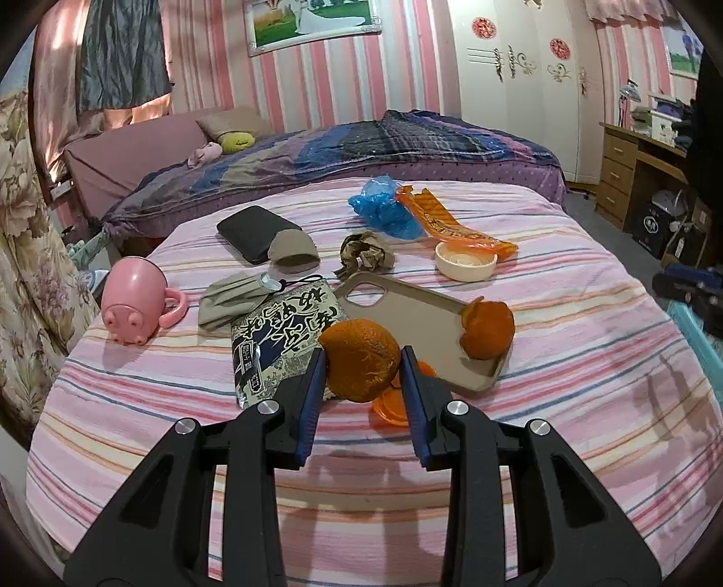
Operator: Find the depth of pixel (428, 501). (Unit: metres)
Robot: Approximately 0.106 metres.
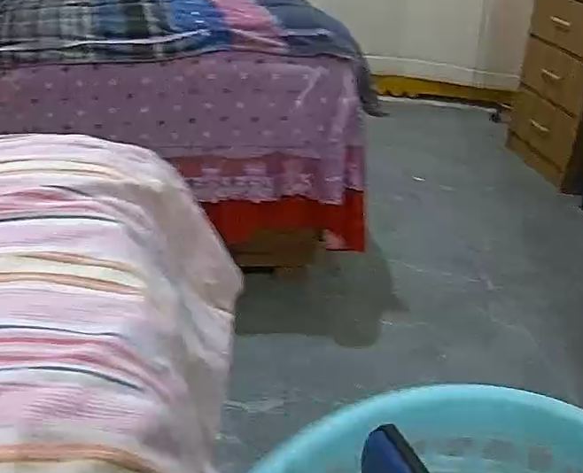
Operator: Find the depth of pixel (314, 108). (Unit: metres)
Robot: Approximately 0.881 metres.
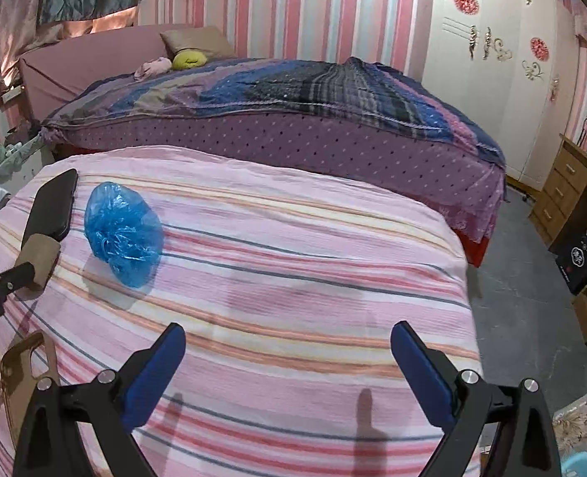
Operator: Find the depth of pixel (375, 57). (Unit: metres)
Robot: Approximately 1.915 metres.
